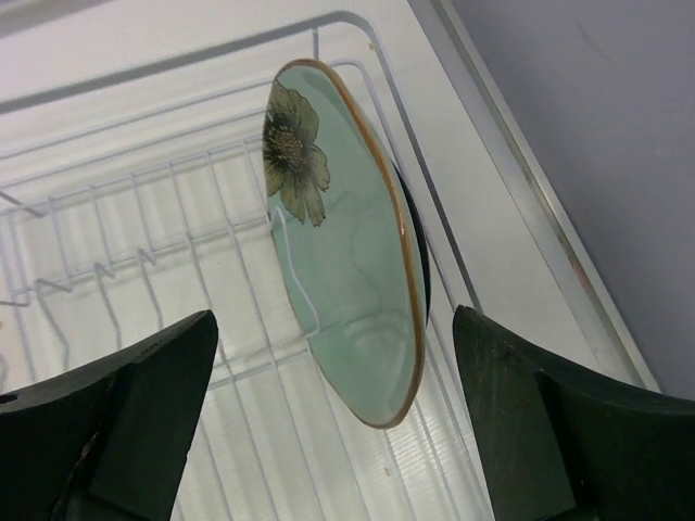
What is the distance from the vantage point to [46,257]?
0.336 metres

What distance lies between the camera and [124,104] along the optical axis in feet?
1.188

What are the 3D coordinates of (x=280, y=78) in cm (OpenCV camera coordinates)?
(-3.7, -10.0, 23.0)

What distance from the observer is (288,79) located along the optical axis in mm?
224

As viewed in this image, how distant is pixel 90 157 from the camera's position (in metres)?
0.349

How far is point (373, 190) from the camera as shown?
6.58 inches

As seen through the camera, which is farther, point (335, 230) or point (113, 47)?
point (113, 47)

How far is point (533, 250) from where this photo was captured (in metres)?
0.370

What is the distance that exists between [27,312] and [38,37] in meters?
0.237

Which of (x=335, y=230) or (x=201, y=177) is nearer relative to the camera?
(x=335, y=230)

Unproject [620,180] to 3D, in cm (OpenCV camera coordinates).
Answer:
(21.4, -6.6, 33.6)

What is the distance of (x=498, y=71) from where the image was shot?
410 mm

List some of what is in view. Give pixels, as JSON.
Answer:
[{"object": "pale teal plate", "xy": [348, 271]}]

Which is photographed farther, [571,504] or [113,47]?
[113,47]

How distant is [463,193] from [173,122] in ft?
0.840

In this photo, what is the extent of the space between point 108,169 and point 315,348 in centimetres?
22.6

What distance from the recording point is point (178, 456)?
0.384ft

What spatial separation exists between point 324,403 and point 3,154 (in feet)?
1.074
